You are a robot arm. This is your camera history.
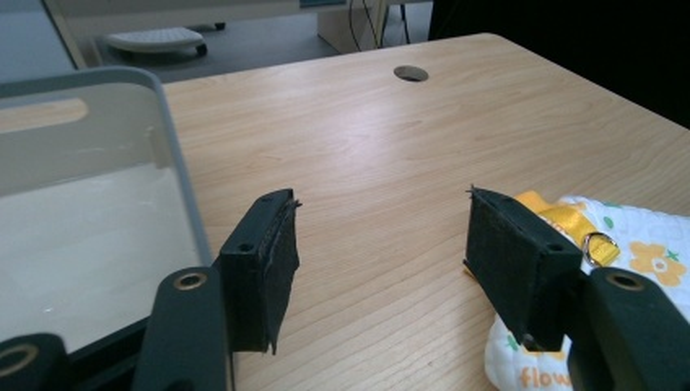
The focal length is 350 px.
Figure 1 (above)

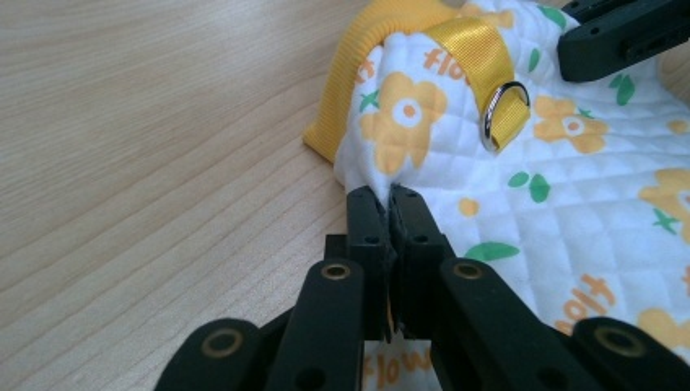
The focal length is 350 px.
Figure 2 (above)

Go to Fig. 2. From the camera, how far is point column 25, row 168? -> ~130mm
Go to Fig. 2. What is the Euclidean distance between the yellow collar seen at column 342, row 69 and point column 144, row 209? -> ~88mm
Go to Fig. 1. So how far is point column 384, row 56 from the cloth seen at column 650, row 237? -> ~407mm
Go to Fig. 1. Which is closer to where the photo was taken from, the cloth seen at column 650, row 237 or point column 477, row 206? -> Point column 477, row 206
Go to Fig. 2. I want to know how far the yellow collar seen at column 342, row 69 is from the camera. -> ~112mm
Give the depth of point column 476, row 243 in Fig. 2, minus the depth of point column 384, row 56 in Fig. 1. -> -433mm
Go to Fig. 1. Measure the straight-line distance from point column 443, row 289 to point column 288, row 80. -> ~326mm
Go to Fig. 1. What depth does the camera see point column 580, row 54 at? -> ~1009mm
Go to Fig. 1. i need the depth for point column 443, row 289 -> ~253mm
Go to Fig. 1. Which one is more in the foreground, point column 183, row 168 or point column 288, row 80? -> Point column 183, row 168
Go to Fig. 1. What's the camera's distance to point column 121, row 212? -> ~278mm
